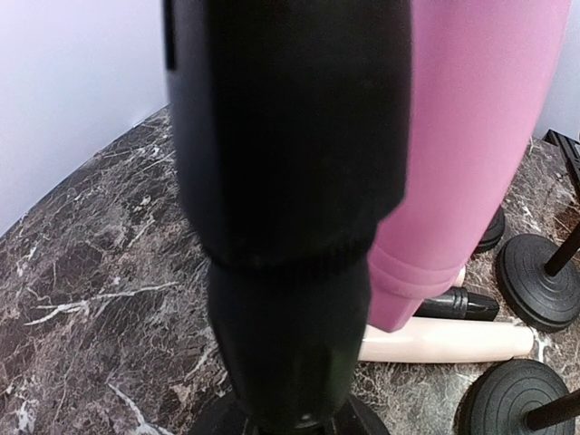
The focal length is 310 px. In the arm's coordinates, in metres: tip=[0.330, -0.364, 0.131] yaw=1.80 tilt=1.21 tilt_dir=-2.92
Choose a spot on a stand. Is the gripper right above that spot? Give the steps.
Stand: at (538, 278)
Spot straight below the gripper: (290, 383)
Error right in the picture ≈ 0.235 m
Error up in the picture ≈ 0.088 m
Picture right, in the arm's axes = (cos(yaw), sin(yaw)) = (cos(1.80), sin(1.80)) = (-0.227, 0.974)
Picture up, in the arm's axes = (-sin(yaw), cos(yaw)) = (-0.974, -0.227)
Move = error right × picture right + error up × picture up = 0.235 × (-0.227, 0.974) + 0.088 × (-0.974, -0.227) = (-0.139, 0.209) m
Goal = tip + move = (0.330, -0.364) + (-0.139, 0.209) = (0.191, -0.155) m
Distance to move = √((-0.139)² + 0.209²) = 0.251 m
Lined up (within 0.02 m)? 0.251 ≥ 0.02, so no
